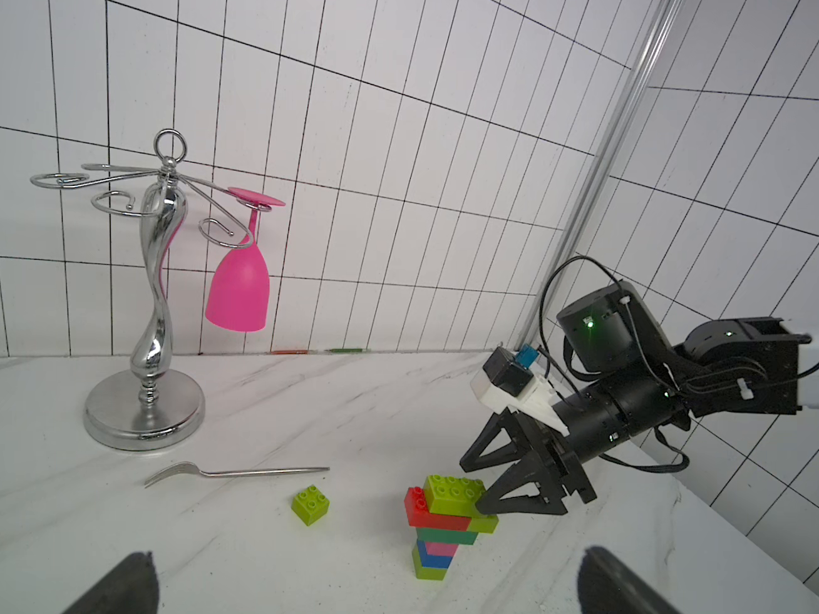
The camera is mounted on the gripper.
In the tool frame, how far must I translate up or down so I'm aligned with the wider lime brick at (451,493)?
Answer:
Down by 0.245 metres.
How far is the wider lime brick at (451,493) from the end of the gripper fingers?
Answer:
approx 0.362 metres
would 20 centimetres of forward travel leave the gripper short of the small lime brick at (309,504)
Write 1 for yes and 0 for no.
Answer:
1
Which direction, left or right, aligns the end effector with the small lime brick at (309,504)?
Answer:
Left.
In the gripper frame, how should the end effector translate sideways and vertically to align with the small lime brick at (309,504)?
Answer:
Left by 0.055 metres, down by 0.300 metres.
